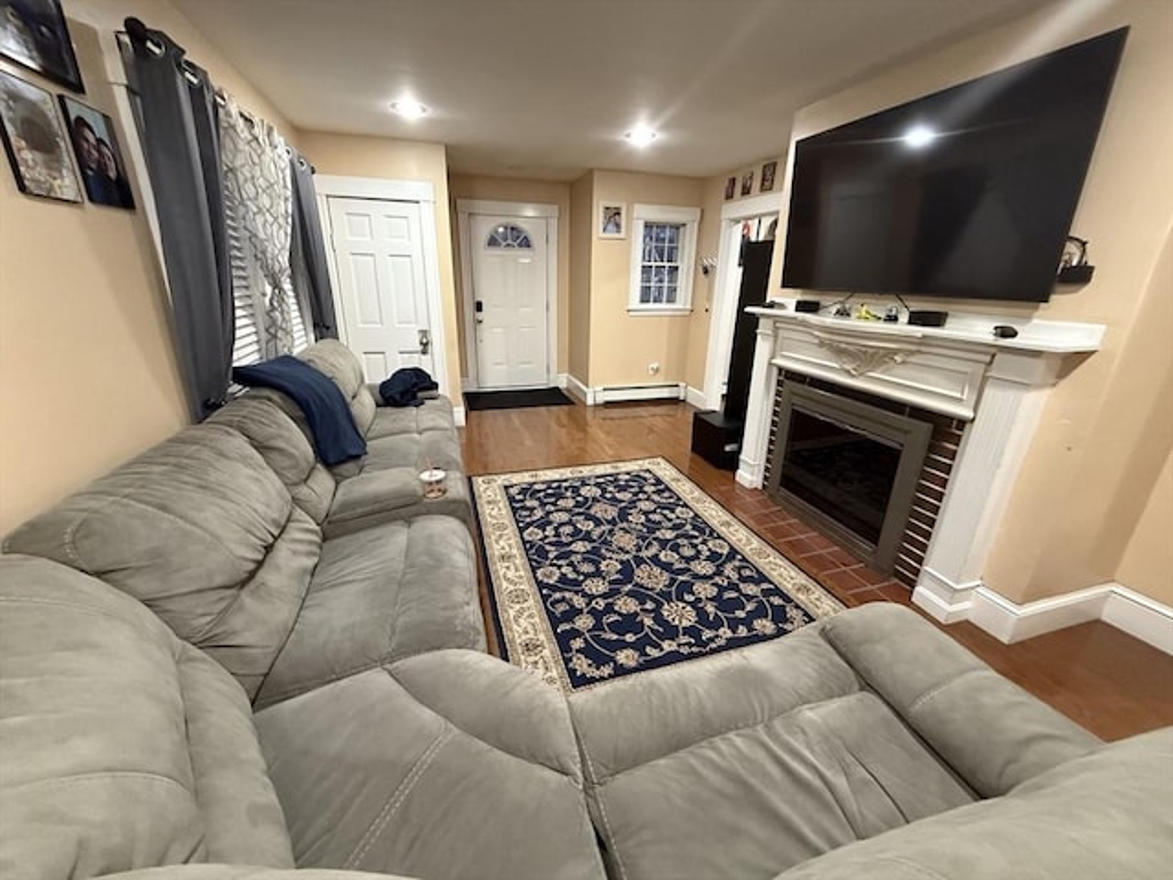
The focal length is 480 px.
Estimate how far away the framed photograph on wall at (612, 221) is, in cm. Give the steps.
Opposite edges: (612, 204), (612, 238)
Physical size ≈ 33.7 cm
Size in the image = 238 - 204 = 34 px
Distance from the camera = focal length × physical size / size in the image = 480 × 33.7 / 34 = 475.8 cm
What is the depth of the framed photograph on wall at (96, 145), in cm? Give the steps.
Opposite edges: (58, 95), (133, 209)
Physical size ≈ 40.4 cm
Size in the image = √((133 - 58)² + (209 - 95)²) = 136 px
Distance from the camera = focal length × physical size / size in the image = 480 × 40.4 / 136 = 142.6 cm
